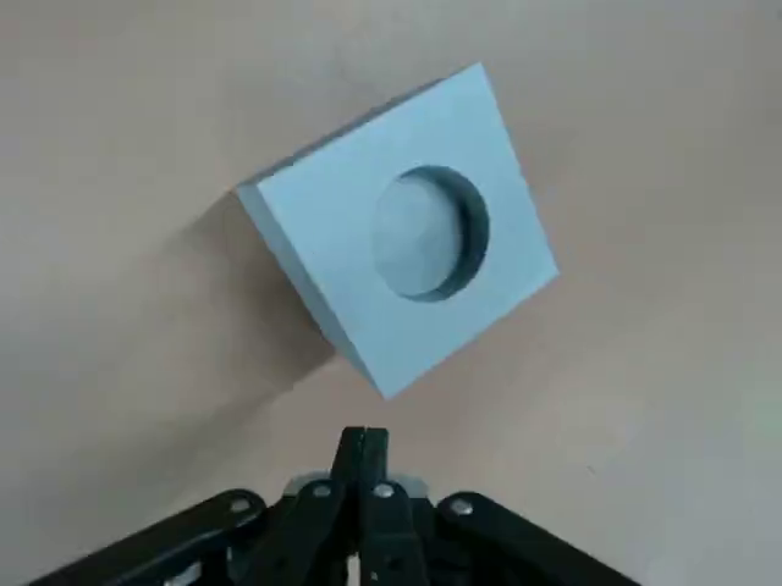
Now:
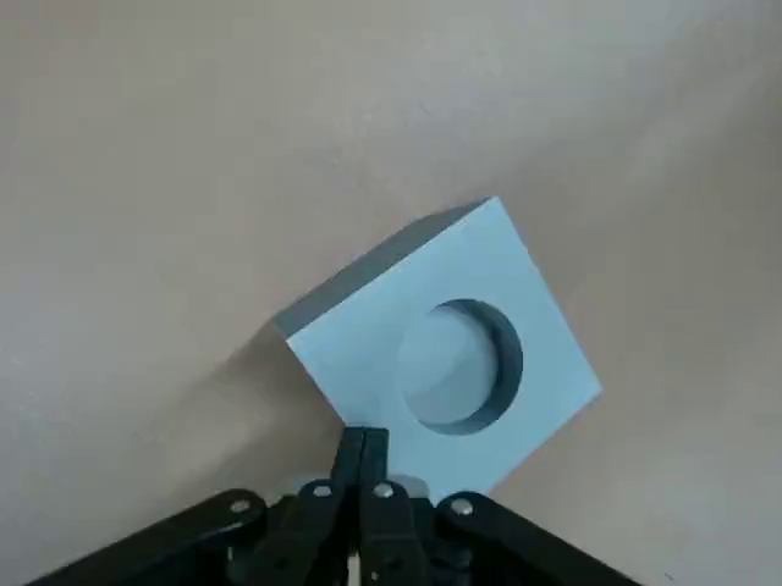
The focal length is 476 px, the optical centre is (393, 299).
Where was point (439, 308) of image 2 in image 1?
[409, 176]
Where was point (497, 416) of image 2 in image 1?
[461, 288]
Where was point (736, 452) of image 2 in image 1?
[663, 355]
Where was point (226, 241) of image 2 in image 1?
[182, 99]
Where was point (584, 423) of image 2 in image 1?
[534, 319]
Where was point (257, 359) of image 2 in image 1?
[215, 232]
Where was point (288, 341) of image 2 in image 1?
[253, 191]
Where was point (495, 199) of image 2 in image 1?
[477, 65]
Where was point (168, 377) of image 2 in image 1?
[118, 244]
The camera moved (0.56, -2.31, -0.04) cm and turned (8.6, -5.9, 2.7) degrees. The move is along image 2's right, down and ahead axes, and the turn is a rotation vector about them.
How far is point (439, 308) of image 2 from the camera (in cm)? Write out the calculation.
In image 1: (409, 176)
Lens distortion: small
Without the rotation = (409, 176) rotated by (-8.6, 5.9, -2.7) degrees = (453, 248)
Shift in y = 248 - 308 = -60 px
Pixels from centre = 248 - 299 = -51 px
Depth = (focal length × move down - pixels from centre × move ahead) / shift = (476 × (-2.31) - (-51) × (-0.04)) / (-60) = (-1099.56 - 2.04) / (-60) = -1101.6 / (-60) = 18.4 cm
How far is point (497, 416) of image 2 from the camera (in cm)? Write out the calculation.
In image 1: (461, 288)
Lens distortion: small
Without the rotation = (461, 288) rotated by (-8.6, 5.9, -2.7) degrees = (514, 356)
Shift in y = 356 - 416 = -60 px
Pixels from centre = 356 - 299 = 57 px
Depth = (focal length × move down - pixels from centre × move ahead) / shift = (476 × (-2.31) - 57 × (-0.04)) / (-60) = (-1099.56 - (-2.28)) / (-60) = -1097.28 / (-60) = 18.3 cm
